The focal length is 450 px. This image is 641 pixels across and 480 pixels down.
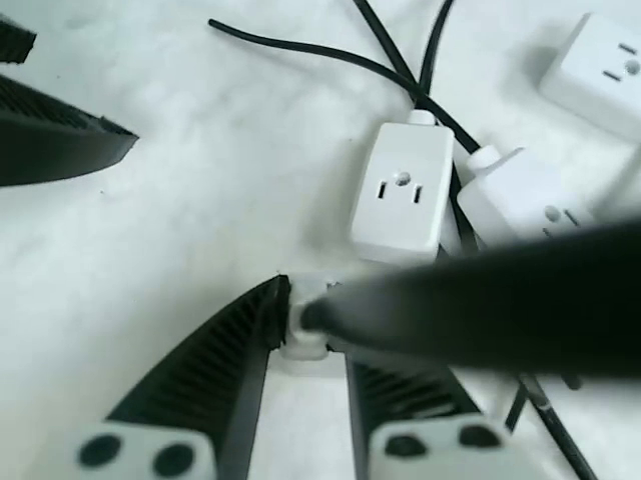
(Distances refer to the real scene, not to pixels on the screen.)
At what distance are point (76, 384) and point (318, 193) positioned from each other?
0.358ft

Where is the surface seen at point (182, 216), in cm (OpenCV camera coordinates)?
(-5.7, -0.9, 17.3)

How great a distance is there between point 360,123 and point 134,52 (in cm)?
10.0

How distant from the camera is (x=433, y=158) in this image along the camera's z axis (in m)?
0.161

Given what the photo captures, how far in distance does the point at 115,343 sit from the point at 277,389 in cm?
6.0

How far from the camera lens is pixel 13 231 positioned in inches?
6.72

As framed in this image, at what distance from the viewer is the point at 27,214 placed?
0.173m

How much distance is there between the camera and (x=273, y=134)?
0.182 meters

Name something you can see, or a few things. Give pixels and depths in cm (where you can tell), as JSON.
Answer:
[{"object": "face-up outlet socket", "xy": [403, 191]}, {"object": "white plug", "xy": [298, 339], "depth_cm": 12.5}, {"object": "black cord", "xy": [465, 226]}]

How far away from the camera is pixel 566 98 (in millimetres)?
177

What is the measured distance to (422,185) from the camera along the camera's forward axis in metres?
0.158

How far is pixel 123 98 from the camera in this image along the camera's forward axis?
0.186 metres

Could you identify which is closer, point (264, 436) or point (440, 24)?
point (264, 436)

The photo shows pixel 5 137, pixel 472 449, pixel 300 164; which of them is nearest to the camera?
pixel 472 449

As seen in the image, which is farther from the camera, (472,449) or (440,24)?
(440,24)

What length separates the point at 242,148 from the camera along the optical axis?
0.591 ft

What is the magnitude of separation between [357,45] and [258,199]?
80 mm

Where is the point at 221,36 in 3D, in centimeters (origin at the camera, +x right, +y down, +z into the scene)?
(-4.7, -8.7, 19.4)
